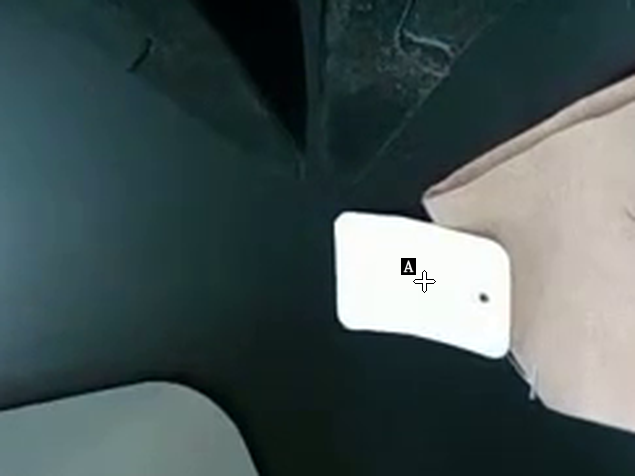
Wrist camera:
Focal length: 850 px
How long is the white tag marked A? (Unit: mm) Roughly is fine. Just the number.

48

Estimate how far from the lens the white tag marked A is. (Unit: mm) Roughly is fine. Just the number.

225

